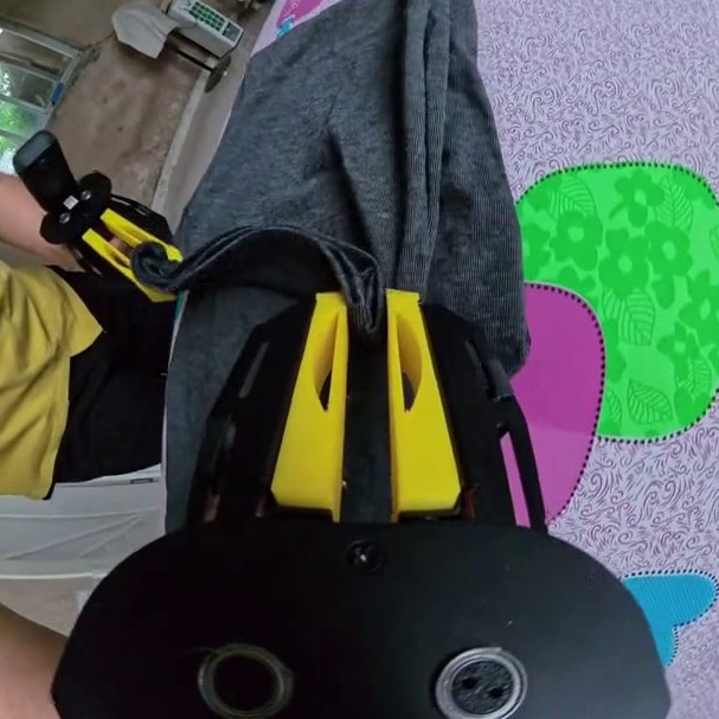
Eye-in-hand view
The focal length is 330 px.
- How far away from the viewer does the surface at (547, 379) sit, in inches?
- About 6.6 in.
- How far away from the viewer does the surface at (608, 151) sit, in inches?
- About 5.3 in.
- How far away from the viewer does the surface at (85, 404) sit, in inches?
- About 18.7 in.
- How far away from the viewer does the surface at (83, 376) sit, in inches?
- About 18.8 in.
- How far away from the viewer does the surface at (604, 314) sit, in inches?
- About 5.8 in.
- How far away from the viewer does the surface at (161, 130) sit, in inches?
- About 84.6 in.
